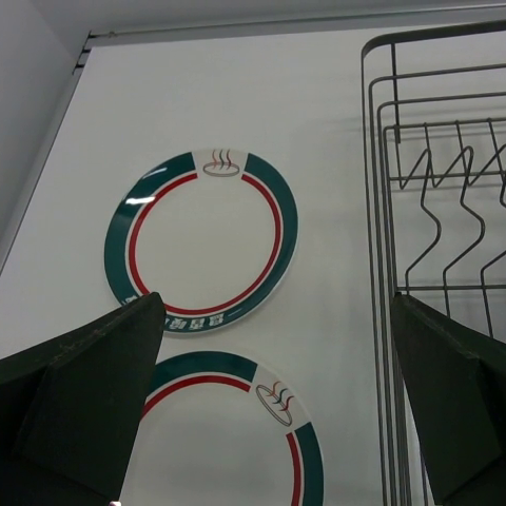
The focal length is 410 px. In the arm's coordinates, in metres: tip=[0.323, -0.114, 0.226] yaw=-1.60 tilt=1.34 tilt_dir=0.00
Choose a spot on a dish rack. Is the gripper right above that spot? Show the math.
Dish rack: pixel (497, 148)
Going straight down, the gripper lands at: (317, 392)
Offset right in the image ≈ 0.185 m
Offset up in the image ≈ 0.220 m
Image right, in the arm's axes = (cos(yaw), sin(yaw)) = (cos(-1.60), sin(-1.60)) = (-0.029, -1.000)
Image up, in the arm's axes = (-sin(yaw), cos(yaw)) = (1.000, -0.029)
Move = offset right × image right + offset up × image up = 0.185 × (-0.029, -1.000) + 0.220 × (1.000, -0.029) = (0.215, -0.191) m
Target = tip + move = (0.323, -0.114) + (0.215, -0.191) = (0.538, -0.305) m
Distance to move = √(0.215² + (-0.191)²) = 0.288 m
Lined up (within 0.02 m)? 0.288 ≥ 0.02, so no
